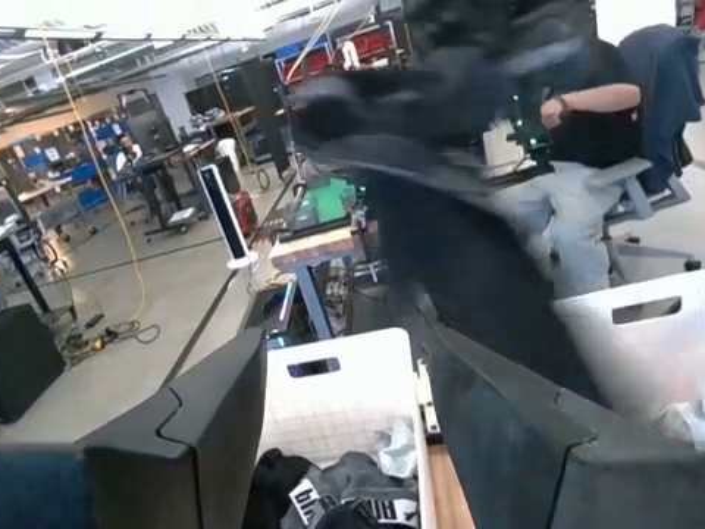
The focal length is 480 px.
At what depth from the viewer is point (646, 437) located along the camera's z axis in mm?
65

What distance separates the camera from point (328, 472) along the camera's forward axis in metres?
0.624

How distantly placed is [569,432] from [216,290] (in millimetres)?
4011

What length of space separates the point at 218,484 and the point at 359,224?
1.710 meters

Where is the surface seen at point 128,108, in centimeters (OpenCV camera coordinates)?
(-264.8, -185.0, 539.7)

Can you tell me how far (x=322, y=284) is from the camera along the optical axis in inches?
78.36

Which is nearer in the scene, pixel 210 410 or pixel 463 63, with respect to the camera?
pixel 210 410

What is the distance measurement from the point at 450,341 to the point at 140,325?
398.1 cm

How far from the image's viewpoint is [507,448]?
0.076 metres

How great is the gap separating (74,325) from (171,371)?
5.171ft

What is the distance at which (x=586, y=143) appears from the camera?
1.932m

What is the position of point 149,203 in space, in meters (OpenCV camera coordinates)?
(-2.526, -0.757, 5.698)

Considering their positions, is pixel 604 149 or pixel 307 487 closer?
pixel 307 487

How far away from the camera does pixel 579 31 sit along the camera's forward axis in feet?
1.075

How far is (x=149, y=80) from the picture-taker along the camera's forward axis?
5.403m

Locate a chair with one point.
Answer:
(666,91)

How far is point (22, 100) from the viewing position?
487.1 centimetres
